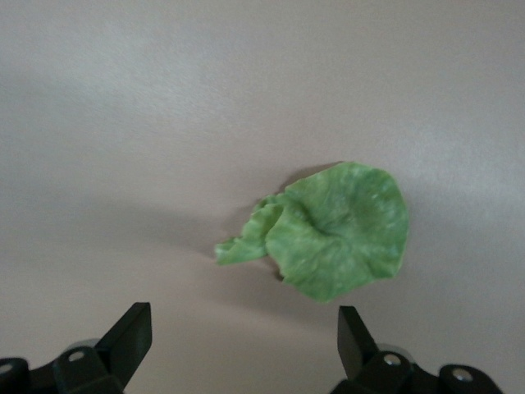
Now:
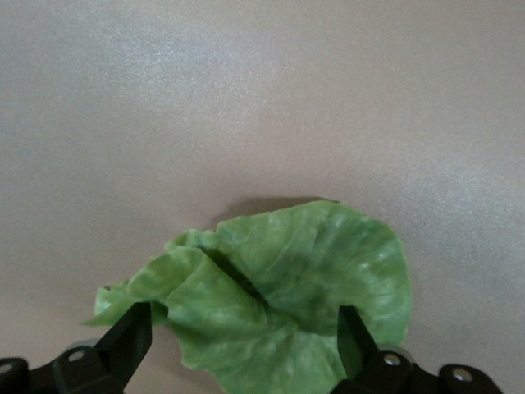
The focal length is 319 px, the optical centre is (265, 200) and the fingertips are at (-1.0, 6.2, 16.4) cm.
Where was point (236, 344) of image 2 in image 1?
[309, 258]
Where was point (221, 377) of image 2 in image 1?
[300, 286]
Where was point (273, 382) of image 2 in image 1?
[334, 280]
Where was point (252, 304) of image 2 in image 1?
[314, 231]
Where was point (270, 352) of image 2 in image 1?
[329, 260]
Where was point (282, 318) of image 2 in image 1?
[333, 236]
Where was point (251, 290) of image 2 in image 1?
[312, 223]
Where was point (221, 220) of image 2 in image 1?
[287, 185]
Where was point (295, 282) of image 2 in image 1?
[337, 214]
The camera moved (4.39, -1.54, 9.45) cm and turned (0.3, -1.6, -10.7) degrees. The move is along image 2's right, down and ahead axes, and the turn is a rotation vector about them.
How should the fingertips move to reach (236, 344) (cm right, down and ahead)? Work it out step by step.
Same point in image 1: (309, 258)
Lens distortion: small
Without the rotation = (309, 258) rotated by (-0.3, 1.6, 10.7) degrees = (306, 268)
Shift in y = 268 - 344 = -76 px
Pixels from centre = 268 - 200 = 68 px
Depth = (focal length × move down - pixels from centre × move ahead) / shift = (319 × (-1.54) - 68 × 9.45) / (-76) = (-491.26 - 642.6) / (-76) = -1133.86 / (-76) = 14.9 cm
Right of the camera = (x - centre x) × depth / focal length = (236 - 265) × 14.9 / 319 = -1.4 cm
Down from the camera = (y - centre y) × depth / focal length = (344 - 200) × 14.9 / 319 = 6.7 cm
Offset = (right, down, depth) - fingertips = (-1.4, 6.7, 14.9) - (-1.0, 6.2, 16.4) = (-0.4, 0.5, -1.5) cm
Would the fingertips close on that exact spot? yes
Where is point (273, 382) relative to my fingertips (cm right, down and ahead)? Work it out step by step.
Same point in image 1: (334, 280)
Lens distortion: small
Without the rotation = (334, 280) rotated by (-0.3, 1.6, 10.7) degrees = (327, 295)
Shift in y = 295 - 382 = -87 px
Pixels from centre = 295 - 200 = 95 px
Depth = (focal length × move down - pixels from centre × move ahead) / shift = (319 × (-1.54) - 95 × 9.45) / (-87) = (-491.26 - 897.75) / (-87) = -1389.01 / (-87) = 16.0 cm
Right of the camera = (x - centre x) × depth / focal length = (273 - 265) × 16.0 / 319 = 0.4 cm
Down from the camera = (y - centre y) × depth / focal length = (382 - 200) × 16.0 / 319 = 9.1 cm
Offset = (right, down, depth) - fingertips = (0.4, 9.1, 16.0) - (-1.0, 6.2, 16.4) = (1.4, 2.9, -0.4) cm
Would the fingertips close on that exact spot? no
